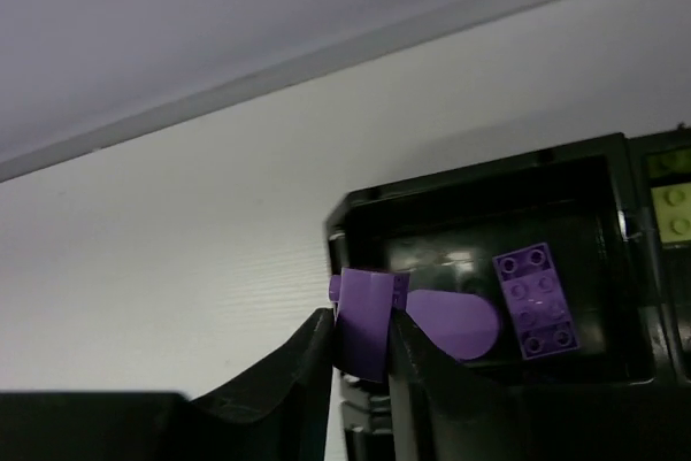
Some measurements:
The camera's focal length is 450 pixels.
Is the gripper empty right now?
No, it's holding something.
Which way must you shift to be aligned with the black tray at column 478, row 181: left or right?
Going by the photo, right.
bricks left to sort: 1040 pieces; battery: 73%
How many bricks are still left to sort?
1040 pieces
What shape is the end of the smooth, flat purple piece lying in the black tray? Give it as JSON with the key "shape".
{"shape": "rounded"}
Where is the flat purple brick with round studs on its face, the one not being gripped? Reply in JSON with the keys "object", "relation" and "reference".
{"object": "studded purple brick", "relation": "in", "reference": "black tray"}
